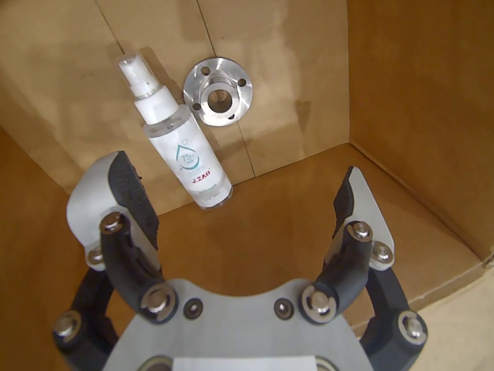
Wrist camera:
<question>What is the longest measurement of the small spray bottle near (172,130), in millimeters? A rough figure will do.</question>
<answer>141 mm.</answer>
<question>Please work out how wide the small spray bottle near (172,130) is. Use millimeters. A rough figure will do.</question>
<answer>37 mm.</answer>
